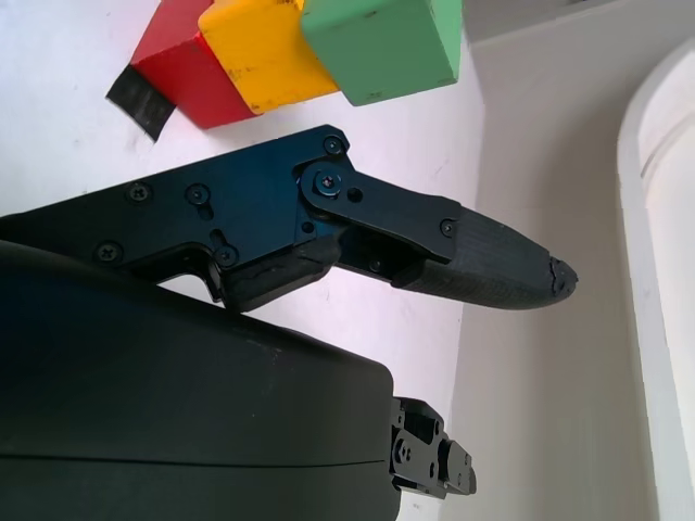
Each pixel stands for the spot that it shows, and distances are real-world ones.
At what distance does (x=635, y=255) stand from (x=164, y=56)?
2.300 feet

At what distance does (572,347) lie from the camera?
66.4cm

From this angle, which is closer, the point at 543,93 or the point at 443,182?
the point at 443,182

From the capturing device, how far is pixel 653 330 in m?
0.594

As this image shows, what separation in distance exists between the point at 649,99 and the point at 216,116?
2.869 ft

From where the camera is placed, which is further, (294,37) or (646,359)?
(646,359)

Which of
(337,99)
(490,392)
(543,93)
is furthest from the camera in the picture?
(543,93)

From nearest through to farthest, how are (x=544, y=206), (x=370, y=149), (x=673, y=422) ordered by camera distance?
(x=370, y=149) → (x=673, y=422) → (x=544, y=206)

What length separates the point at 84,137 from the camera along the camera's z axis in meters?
0.186

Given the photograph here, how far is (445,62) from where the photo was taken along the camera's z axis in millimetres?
171

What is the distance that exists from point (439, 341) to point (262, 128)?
42.4cm

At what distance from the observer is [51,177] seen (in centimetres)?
17.4

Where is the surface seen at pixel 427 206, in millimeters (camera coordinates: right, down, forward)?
(15, -12, 94)

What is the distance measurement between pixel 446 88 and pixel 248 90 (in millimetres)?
533

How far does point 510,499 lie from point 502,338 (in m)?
0.232

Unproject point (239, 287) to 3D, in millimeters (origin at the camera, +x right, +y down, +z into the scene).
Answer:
(-23, 5, 82)

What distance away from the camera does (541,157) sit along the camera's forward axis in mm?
841

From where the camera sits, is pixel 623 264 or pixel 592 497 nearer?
pixel 592 497

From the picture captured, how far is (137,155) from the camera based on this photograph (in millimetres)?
209

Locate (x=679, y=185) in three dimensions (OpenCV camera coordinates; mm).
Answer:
(636, -151, 832)

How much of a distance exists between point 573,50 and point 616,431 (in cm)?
80.4

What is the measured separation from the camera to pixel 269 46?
7.12 inches

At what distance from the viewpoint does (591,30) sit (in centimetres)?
95.5
